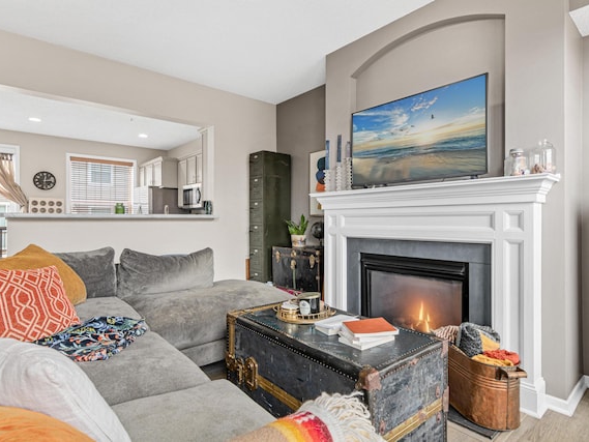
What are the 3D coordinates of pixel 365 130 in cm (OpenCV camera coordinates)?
(62, -79, 300)

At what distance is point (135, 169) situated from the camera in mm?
7281

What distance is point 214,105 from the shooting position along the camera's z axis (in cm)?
432

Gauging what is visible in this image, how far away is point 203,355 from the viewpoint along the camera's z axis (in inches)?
92.2

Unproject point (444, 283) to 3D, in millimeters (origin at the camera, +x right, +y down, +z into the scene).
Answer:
(1082, 448, 2497)

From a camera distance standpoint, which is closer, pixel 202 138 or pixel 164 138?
pixel 202 138

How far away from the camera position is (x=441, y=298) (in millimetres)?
2522

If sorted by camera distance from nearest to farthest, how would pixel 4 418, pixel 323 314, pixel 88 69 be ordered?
pixel 4 418 → pixel 323 314 → pixel 88 69

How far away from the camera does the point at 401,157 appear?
8.99 ft

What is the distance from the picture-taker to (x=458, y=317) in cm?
241

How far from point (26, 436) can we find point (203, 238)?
3.87 meters

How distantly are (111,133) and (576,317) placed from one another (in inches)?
264

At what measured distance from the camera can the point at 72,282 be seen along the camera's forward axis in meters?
2.27

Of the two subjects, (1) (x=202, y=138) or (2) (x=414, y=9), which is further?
(1) (x=202, y=138)

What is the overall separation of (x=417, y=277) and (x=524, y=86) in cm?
145

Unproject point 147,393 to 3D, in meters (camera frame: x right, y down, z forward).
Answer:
(-0.54, 0.64, 1.25)

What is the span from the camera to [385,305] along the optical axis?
290cm

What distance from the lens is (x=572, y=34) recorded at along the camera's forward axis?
2.16 meters

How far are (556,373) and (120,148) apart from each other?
24.6 feet

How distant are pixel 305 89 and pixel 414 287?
9.26 feet

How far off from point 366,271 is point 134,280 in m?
1.92

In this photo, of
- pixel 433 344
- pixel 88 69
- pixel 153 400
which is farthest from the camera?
pixel 88 69

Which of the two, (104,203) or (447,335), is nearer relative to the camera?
(447,335)
